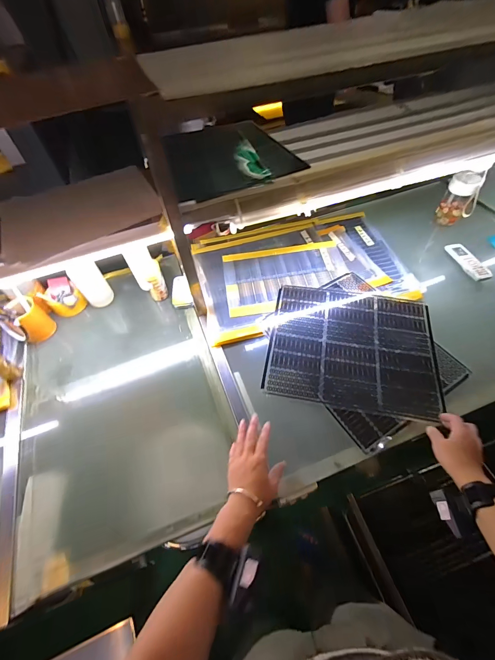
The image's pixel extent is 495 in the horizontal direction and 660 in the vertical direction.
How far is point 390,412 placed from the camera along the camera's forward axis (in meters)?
0.650

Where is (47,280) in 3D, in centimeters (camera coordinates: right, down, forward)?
(-56.3, -13.8, 82.1)

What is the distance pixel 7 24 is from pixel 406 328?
2.243 m

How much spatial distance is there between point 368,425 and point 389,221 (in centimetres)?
86.3

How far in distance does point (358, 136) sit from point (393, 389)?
0.736 m

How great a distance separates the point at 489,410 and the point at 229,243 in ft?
4.927

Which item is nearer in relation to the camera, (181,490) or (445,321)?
(181,490)

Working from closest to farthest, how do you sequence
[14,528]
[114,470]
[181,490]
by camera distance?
[14,528] → [114,470] → [181,490]

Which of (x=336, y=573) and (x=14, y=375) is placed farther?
(x=336, y=573)

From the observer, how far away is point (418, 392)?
0.680 metres

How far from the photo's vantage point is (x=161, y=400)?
841 mm

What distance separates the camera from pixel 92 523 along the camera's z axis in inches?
24.67

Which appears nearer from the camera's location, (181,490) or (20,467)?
(20,467)

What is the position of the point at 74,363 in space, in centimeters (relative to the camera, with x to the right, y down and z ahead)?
(-44.5, 8.5, 75.0)

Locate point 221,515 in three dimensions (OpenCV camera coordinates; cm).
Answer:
(-3.8, 27.5, 43.1)

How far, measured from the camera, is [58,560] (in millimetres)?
546

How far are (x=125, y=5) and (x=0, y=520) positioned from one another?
6.978 ft

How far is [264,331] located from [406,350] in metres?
0.367

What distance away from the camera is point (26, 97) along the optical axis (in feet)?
4.929

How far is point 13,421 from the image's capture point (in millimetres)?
679

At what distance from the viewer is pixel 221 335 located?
0.782 metres

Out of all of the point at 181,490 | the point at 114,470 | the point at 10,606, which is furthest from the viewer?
the point at 181,490

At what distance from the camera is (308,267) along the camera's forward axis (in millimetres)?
920
